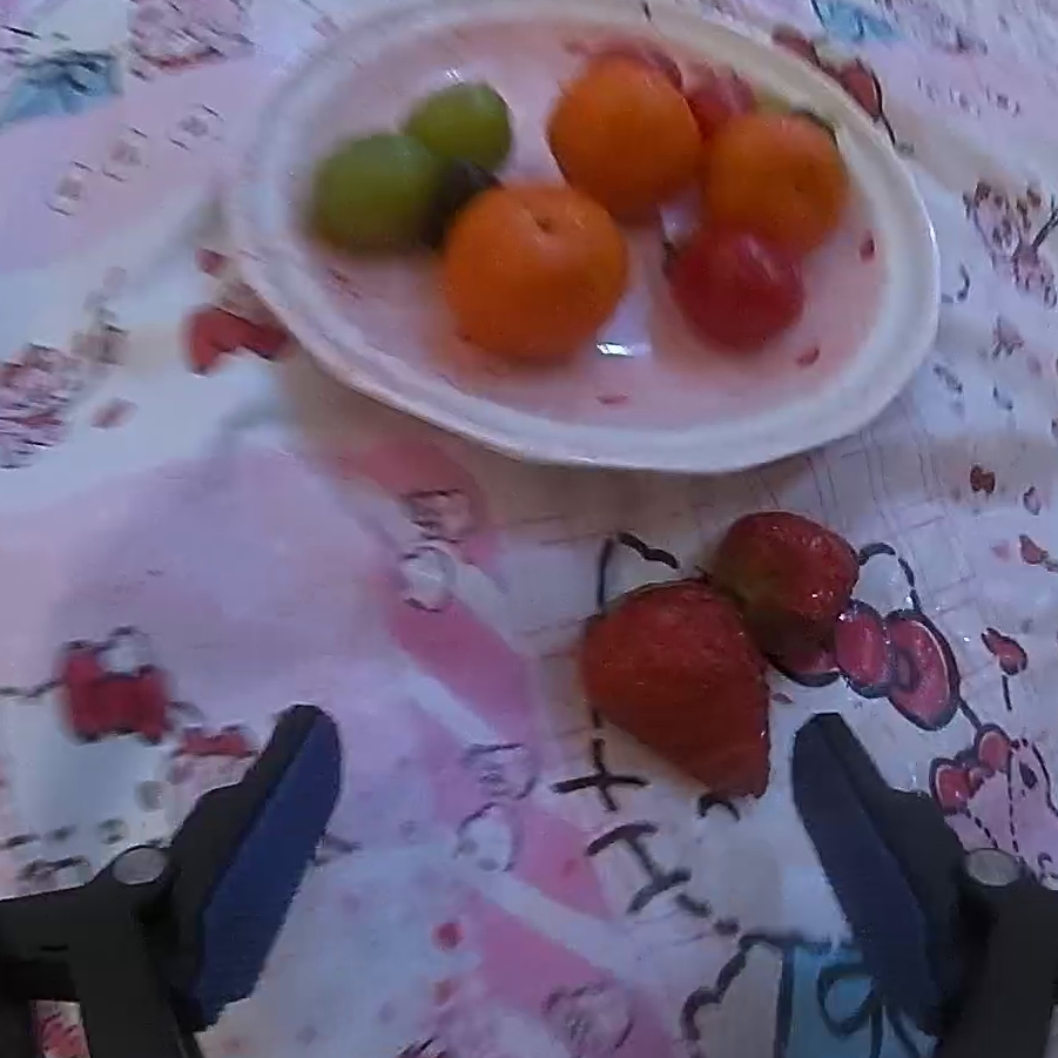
Query: What width must the gripper clear to close on the orange fruit @ (x=536, y=262)? I need it in meters. Round it.
Result: 0.04 m.
Query: Kindly provide the distance between the orange fruit @ (x=536, y=262) and the pink cartoon-print cloth @ (x=1, y=521). I need it in meters. Round it.
Result: 0.13 m.
